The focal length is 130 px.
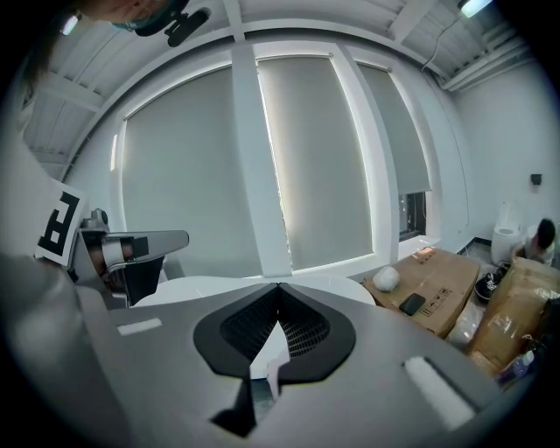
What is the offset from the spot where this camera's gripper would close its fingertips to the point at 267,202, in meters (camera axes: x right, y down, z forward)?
(-0.076, -0.157, 0.717)

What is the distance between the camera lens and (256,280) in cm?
86.6

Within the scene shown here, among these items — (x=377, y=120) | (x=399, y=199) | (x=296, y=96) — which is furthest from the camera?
(x=399, y=199)

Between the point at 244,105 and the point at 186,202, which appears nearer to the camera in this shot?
the point at 244,105

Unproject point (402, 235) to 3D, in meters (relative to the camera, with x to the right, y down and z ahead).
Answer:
(1.362, 0.187, 1.151)

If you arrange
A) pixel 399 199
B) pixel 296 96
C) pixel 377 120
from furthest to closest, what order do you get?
pixel 399 199 > pixel 296 96 > pixel 377 120

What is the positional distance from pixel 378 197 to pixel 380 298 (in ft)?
2.458

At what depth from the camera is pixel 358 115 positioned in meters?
0.838

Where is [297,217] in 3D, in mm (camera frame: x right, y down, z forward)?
(133, -12, 994)

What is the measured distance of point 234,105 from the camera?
2.796 ft

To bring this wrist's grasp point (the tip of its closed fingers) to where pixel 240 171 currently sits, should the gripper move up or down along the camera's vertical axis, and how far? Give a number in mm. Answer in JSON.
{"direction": "up", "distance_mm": 406}

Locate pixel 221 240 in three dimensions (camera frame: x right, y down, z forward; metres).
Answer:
(-0.467, 0.169, 0.992)

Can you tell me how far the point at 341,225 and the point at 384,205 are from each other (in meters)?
0.371

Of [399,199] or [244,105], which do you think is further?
[399,199]

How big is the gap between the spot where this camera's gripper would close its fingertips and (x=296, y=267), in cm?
101.4

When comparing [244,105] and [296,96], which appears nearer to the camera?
[244,105]

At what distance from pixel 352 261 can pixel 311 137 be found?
106.9cm

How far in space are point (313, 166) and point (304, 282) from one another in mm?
827

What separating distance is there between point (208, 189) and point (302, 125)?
883 millimetres

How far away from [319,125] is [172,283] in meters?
1.577

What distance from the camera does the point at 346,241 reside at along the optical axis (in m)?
1.031

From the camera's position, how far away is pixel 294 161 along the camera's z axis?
0.936 m

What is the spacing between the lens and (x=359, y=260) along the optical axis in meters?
1.017

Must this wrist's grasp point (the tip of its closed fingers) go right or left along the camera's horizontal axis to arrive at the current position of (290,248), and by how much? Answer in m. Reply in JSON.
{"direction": "right", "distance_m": 0.090}

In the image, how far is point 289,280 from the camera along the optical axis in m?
0.839

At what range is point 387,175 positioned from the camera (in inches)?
30.11

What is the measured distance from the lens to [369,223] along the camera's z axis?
3.335ft
